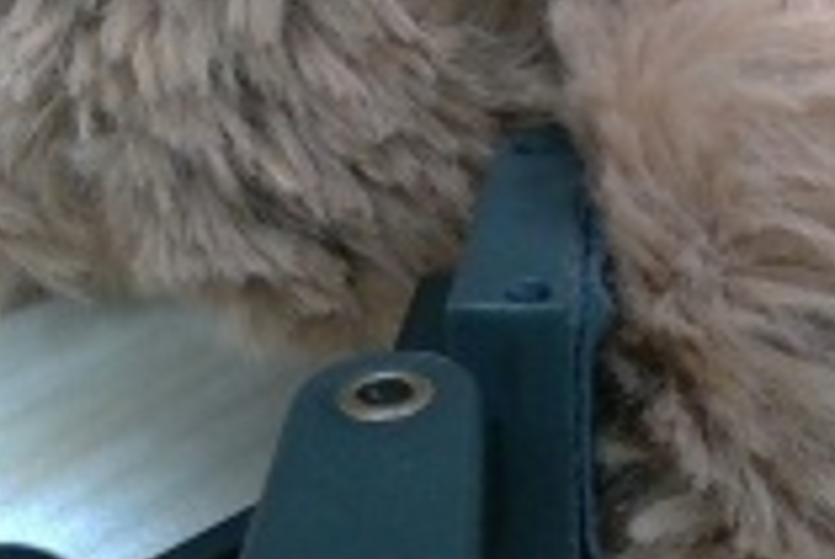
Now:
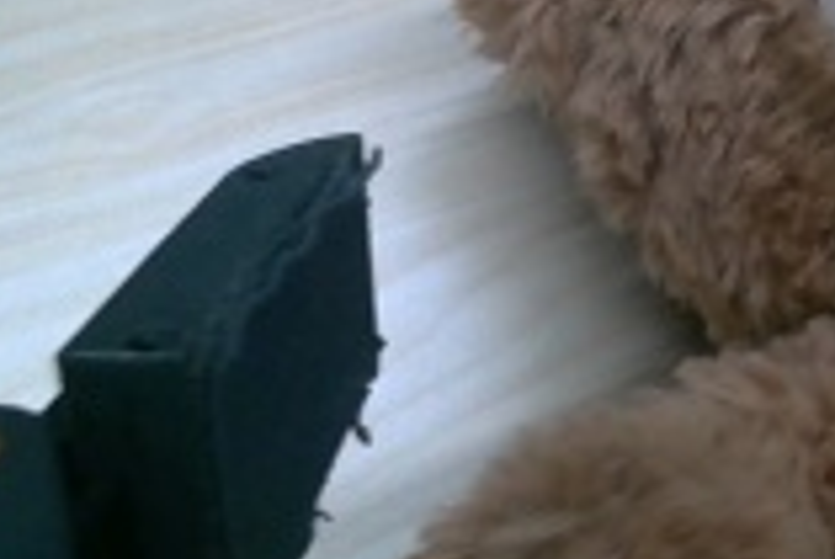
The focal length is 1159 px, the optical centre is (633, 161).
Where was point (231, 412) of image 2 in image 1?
on the gripper
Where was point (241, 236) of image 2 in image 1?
on the gripper
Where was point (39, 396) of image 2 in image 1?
out of view
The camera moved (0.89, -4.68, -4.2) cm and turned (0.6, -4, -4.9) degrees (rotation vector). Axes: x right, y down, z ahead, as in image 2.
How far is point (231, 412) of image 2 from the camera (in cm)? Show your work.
Match in image 1: it moves with the camera, so can't triangulate
Depth by eye ≈ 7.0 cm
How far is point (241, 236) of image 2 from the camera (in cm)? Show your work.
Match in image 1: it moves with the camera, so can't triangulate
Depth by eye ≈ 8.2 cm
